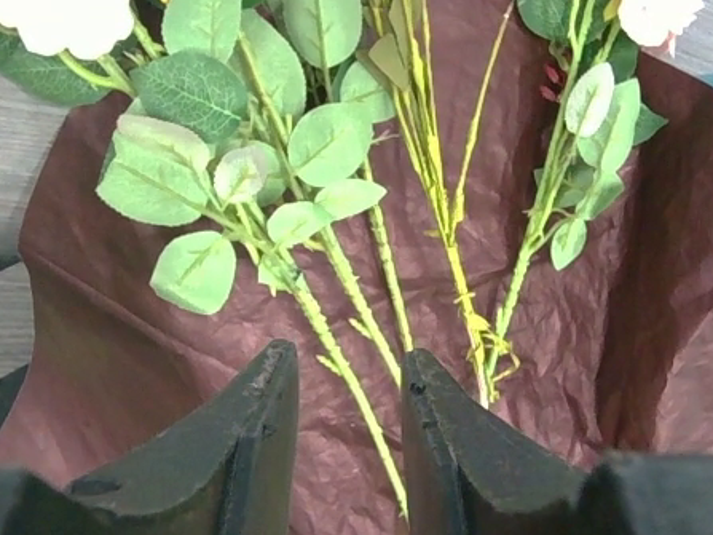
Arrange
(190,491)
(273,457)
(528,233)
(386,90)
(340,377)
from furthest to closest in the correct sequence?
1. (528,233)
2. (340,377)
3. (386,90)
4. (273,457)
5. (190,491)

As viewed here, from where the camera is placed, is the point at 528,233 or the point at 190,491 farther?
the point at 528,233

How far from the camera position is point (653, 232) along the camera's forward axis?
1.268 ft

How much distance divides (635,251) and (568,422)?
110 millimetres

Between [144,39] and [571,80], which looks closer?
[144,39]

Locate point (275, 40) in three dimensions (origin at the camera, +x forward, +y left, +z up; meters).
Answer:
(0.286, 0.034, 0.094)

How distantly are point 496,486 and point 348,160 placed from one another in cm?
23.5

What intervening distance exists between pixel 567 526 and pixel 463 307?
0.311 metres

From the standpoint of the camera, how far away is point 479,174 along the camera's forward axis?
0.376 m

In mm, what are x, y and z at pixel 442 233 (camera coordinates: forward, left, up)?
(335, -42, 16)

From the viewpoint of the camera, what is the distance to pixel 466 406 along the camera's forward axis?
101 millimetres

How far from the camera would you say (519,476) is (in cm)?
7.4

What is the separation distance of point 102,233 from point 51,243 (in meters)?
0.024

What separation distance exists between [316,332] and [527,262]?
12.9 cm

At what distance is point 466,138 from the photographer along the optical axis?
0.370m

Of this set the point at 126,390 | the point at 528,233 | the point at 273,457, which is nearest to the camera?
the point at 273,457

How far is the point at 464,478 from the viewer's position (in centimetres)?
7.3

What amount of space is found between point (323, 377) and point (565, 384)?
16.8cm

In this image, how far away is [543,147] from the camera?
0.397 meters

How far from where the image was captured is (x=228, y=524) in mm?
71

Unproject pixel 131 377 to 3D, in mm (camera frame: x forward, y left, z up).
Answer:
(246, 80, -39)

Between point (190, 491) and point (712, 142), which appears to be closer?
point (190, 491)

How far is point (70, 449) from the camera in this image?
21.0 cm
